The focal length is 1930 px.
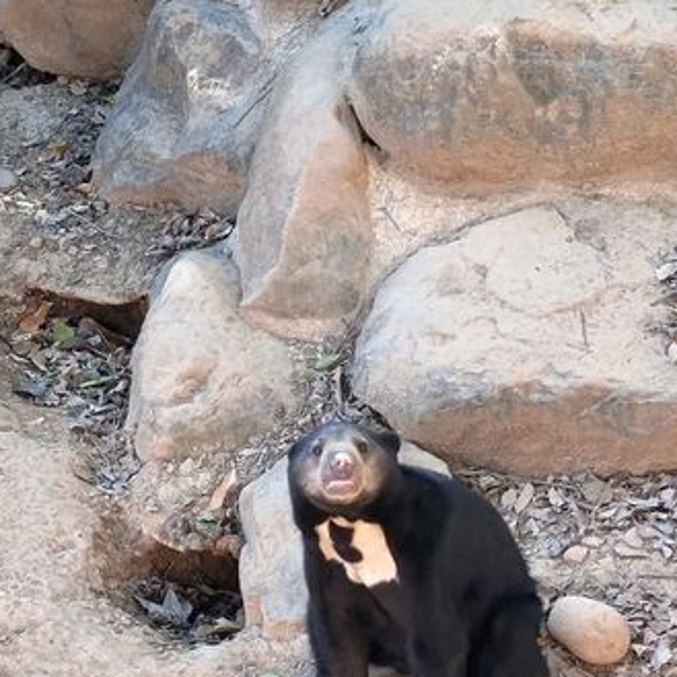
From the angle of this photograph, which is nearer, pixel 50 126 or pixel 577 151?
pixel 577 151

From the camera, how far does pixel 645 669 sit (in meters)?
5.79

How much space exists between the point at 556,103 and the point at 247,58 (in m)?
1.74

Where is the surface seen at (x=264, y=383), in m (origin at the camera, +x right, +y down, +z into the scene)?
(-0.27, 0.16, 7.02)

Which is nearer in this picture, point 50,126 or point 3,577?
point 3,577

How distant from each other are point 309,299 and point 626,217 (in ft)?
3.97

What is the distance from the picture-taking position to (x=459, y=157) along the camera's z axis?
22.7 ft

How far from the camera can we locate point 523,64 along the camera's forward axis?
6726 mm

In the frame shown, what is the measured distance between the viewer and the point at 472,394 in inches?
254

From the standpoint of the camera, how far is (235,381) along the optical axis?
704 cm

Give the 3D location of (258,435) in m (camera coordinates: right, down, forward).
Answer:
(-0.29, 0.35, 6.95)

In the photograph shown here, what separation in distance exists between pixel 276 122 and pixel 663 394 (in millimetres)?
2011

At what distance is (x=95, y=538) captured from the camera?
666cm

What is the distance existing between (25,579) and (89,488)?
0.62m

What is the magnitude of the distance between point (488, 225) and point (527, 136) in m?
0.34

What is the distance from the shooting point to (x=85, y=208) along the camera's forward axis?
8.42 meters

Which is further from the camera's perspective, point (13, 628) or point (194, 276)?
point (194, 276)

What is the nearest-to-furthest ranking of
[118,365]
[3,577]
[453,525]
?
[453,525] < [3,577] < [118,365]

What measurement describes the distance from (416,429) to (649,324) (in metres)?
0.86

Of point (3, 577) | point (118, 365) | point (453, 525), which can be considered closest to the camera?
point (453, 525)

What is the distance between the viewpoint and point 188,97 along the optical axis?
322 inches

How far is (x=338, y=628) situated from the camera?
5.41 m

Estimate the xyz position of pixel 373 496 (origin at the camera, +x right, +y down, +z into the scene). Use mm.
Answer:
(91, 415, 5054)
